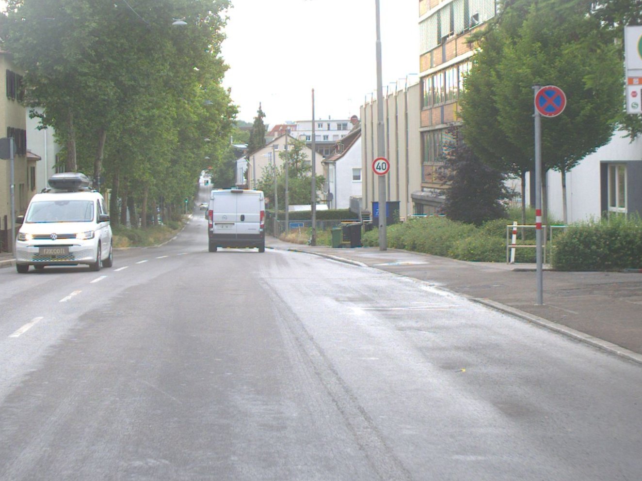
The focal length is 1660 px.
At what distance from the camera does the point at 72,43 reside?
6000cm

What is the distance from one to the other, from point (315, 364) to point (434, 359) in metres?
1.33

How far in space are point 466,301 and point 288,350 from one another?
30.4ft

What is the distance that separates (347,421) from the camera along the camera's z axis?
11.3 metres

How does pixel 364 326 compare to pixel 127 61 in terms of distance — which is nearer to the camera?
pixel 364 326

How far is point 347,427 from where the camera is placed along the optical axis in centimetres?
1108

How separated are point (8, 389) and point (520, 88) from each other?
31064 mm

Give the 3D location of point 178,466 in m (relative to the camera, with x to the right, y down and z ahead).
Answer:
(-0.81, 1.27, 9.40)

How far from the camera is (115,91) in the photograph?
60.2m

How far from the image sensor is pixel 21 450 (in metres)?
9.93

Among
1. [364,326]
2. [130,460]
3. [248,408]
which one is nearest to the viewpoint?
[130,460]

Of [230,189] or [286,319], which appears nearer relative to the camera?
[286,319]

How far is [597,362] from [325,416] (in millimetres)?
5099

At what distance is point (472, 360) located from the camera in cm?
1597

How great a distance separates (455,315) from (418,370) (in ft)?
23.0

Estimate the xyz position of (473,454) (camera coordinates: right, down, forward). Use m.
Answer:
(0.91, 1.28, 10.07)

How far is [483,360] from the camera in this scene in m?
16.0

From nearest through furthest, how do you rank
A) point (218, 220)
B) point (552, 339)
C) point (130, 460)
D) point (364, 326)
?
point (130, 460)
point (552, 339)
point (364, 326)
point (218, 220)

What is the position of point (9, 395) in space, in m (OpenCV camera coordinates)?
(-2.42, 1.20, 12.84)

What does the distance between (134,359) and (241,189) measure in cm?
4325

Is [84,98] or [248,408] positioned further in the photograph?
[84,98]

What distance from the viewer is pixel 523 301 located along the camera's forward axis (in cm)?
2427

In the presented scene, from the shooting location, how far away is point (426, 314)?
21.8 m
